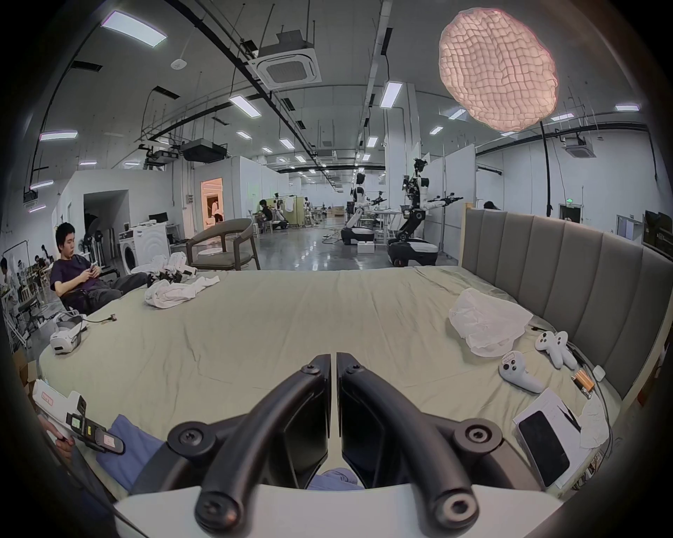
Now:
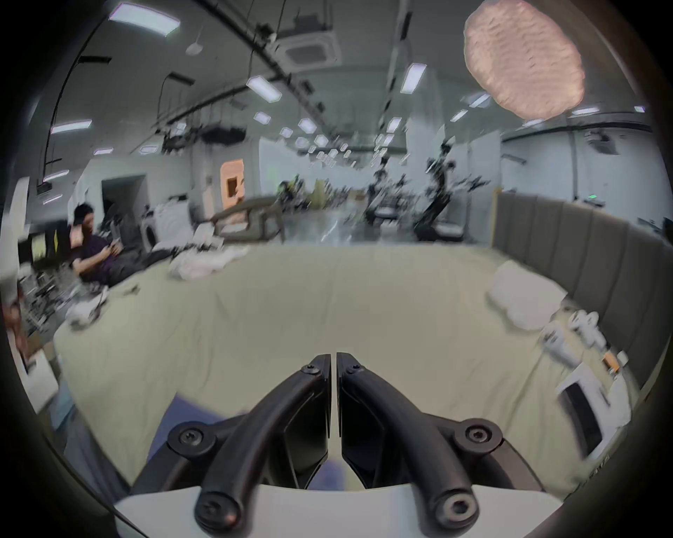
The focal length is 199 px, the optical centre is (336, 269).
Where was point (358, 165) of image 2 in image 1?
[338, 183]
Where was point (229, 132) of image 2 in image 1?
[211, 149]
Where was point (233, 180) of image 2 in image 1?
[214, 198]
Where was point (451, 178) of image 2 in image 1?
[425, 196]
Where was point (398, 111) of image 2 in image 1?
[376, 127]
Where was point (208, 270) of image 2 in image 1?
[180, 299]
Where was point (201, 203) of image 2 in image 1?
[181, 222]
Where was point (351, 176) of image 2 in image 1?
[330, 194]
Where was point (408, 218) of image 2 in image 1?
[384, 236]
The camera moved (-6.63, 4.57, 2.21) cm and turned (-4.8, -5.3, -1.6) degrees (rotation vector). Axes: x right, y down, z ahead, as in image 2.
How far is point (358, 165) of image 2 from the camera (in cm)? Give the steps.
In image 1: (338, 183)
Lens distortion: too large to triangulate
Depth by eye ≈ 673.9 cm
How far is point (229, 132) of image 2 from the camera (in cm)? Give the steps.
In image 1: (211, 149)
Lens distortion: too large to triangulate
Depth by eye ≈ 511.2 cm
